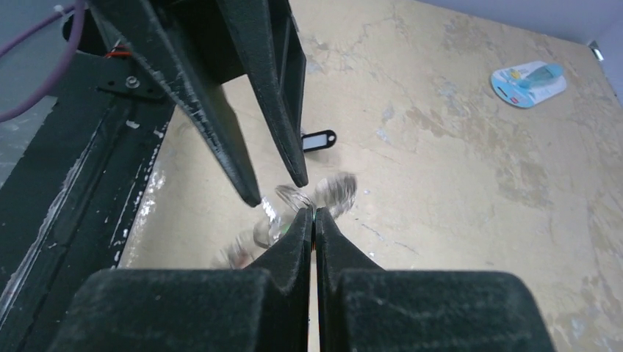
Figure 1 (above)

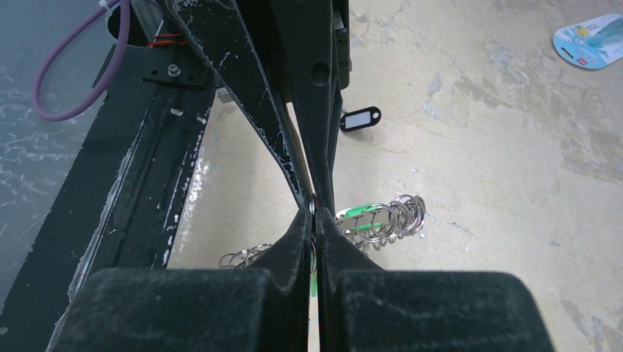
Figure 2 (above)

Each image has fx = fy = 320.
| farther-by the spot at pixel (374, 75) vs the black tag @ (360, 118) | 5.1 cm |
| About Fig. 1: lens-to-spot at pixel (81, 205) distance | 28.3 cm |
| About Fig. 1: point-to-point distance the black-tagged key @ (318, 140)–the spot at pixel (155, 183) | 17.2 cm |
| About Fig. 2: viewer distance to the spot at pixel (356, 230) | 16.7 cm |
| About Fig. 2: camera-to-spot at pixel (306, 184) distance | 15.3 cm |
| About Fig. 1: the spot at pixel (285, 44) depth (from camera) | 14.3 cm |
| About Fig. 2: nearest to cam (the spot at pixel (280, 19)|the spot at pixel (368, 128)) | the spot at pixel (280, 19) |
